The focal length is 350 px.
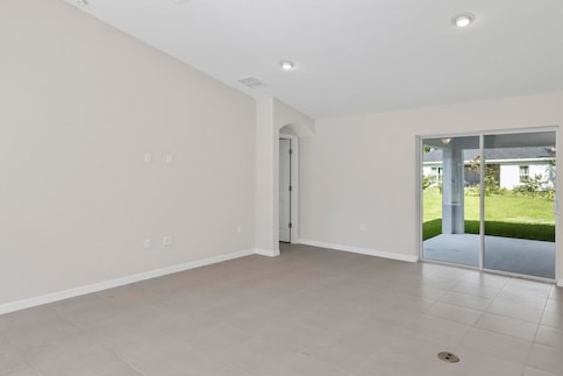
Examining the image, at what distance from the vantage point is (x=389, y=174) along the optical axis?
19.5 ft

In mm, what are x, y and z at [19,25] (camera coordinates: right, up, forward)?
(-2819, 1768, 3816)

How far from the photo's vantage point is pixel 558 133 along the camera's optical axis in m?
4.37

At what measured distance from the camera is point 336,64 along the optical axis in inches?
180

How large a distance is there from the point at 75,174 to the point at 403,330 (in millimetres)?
4012

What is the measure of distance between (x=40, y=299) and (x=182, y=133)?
265 cm

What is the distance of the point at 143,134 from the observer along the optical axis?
488cm

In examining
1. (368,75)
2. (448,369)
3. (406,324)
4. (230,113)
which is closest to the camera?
(448,369)

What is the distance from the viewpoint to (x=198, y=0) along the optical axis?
145 inches

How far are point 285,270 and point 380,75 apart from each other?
316 cm

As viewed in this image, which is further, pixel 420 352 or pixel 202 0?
pixel 202 0

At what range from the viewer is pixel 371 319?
353 cm

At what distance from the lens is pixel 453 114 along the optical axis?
5.22 metres

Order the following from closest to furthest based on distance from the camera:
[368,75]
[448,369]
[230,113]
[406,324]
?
1. [448,369]
2. [406,324]
3. [368,75]
4. [230,113]

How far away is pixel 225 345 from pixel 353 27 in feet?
11.1

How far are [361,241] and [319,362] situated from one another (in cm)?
383

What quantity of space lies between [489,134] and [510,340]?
3.11m

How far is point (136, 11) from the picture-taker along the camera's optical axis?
13.3ft

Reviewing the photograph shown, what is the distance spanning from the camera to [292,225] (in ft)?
24.1

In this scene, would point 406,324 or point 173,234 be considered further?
point 173,234

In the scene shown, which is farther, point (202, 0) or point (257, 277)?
point (257, 277)

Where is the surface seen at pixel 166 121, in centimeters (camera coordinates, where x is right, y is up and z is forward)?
(-166, 98, 512)

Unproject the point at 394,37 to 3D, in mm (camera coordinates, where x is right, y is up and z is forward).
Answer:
(1275, 1685, 3739)
